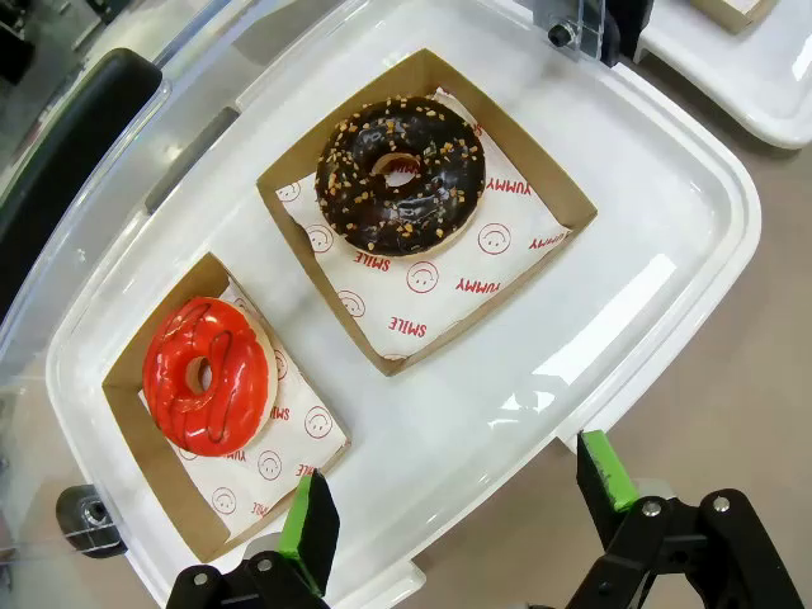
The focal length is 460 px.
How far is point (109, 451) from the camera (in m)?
0.274
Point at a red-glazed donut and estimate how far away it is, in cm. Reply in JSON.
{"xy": [212, 421], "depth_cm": 23.5}
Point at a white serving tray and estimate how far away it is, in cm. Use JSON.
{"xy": [571, 352], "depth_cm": 22.5}
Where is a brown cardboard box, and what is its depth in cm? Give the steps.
Location: (421, 72)
Endpoints: (319, 289), (517, 124)
Apparent span = √((517 - 319)² + (289 - 124)²) = 258 px
Real span ≈ 13.7 cm
Depth = focal length × real span / apparent span = 460 × 13.7 / 258 = 24.4 cm
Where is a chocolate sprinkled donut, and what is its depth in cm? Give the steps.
Location: (387, 221)
Endpoints: (316, 176), (484, 176)
Apparent span = 484 - 316 = 168 px
Real span ≈ 8.7 cm
Depth = focal length × real span / apparent span = 460 × 8.7 / 168 = 23.8 cm
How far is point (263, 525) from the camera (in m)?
0.247
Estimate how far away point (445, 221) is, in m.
0.223
